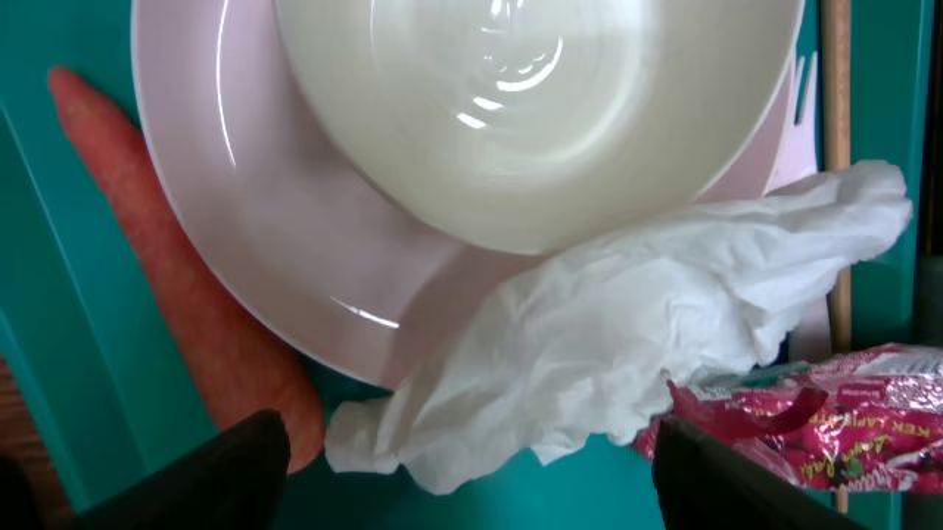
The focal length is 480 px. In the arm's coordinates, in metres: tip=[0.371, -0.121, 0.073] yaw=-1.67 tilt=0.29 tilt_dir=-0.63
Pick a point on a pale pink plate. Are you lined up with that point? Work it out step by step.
Pale pink plate: at (361, 284)
Going straight down, the gripper lands at: (457, 395)
Error right in the image ≈ -0.025 m
Error up in the image ≈ 0.016 m
Image right, in the arm's axes = (cos(yaw), sin(yaw)) = (cos(-1.67), sin(-1.67)) = (-0.099, -0.995)
Image up, in the arm's axes = (-sin(yaw), cos(yaw)) = (0.995, -0.099)
Move = error right × image right + error up × image up = -0.025 × (-0.099, -0.995) + 0.016 × (0.995, -0.099) = (0.018, 0.023) m
Target = tip + move = (0.371, -0.121) + (0.018, 0.023) = (0.389, -0.098) m
Length of the move = √(0.018² + 0.023²) = 0.029 m
Lined up (within 0.02 m)? 0.029 ≥ 0.02, so no
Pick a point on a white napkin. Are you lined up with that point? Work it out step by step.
White napkin: at (672, 301)
Going straight down, the gripper lands at: (457, 395)
Error right in the image ≈ 0.050 m
Error up in the image ≈ 0.023 m
Image right, in the arm's axes = (cos(yaw), sin(yaw)) = (cos(-1.67), sin(-1.67)) = (-0.099, -0.995)
Image up, in the arm's axes = (-sin(yaw), cos(yaw)) = (0.995, -0.099)
Move = error right × image right + error up × image up = 0.050 × (-0.099, -0.995) + 0.023 × (0.995, -0.099) = (0.018, -0.052) m
Target = tip + move = (0.371, -0.121) + (0.018, -0.052) = (0.389, -0.173) m
Length of the move = √(0.018² + (-0.052)²) = 0.055 m
Lined up (within 0.02 m)? 0.055 ≥ 0.02, so no
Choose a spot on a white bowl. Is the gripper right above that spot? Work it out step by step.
White bowl: at (541, 118)
Going straight down, the gripper lands at: (457, 395)
Error right in the image ≈ 0.033 m
Error up in the image ≈ 0.069 m
Image right, in the arm's axes = (cos(yaw), sin(yaw)) = (cos(-1.67), sin(-1.67)) = (-0.099, -0.995)
Image up, in the arm's axes = (-sin(yaw), cos(yaw)) = (0.995, -0.099)
Move = error right × image right + error up × image up = 0.033 × (-0.099, -0.995) + 0.069 × (0.995, -0.099) = (0.065, -0.040) m
Target = tip + move = (0.371, -0.121) + (0.065, -0.040) = (0.436, -0.161) m
Length of the move = √(0.065² + (-0.040)²) = 0.076 m
Lined up (within 0.02 m)? 0.076 ≥ 0.02, so no
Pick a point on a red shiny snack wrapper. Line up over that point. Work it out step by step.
Red shiny snack wrapper: at (836, 420)
Going straight down, the gripper lands at: (457, 395)
Error right in the image ≈ 0.147 m
Error up in the image ≈ -0.038 m
Image right, in the arm's axes = (cos(yaw), sin(yaw)) = (cos(-1.67), sin(-1.67)) = (-0.099, -0.995)
Image up, in the arm's axes = (-sin(yaw), cos(yaw)) = (0.995, -0.099)
Move = error right × image right + error up × image up = 0.147 × (-0.099, -0.995) + (-0.038) × (0.995, -0.099) = (-0.052, -0.143) m
Target = tip + move = (0.371, -0.121) + (-0.052, -0.143) = (0.319, -0.264) m
Length of the move = √((-0.052)² + (-0.143)²) = 0.152 m
Already lined up (within 0.02 m)? 0.152 ≥ 0.02, so no
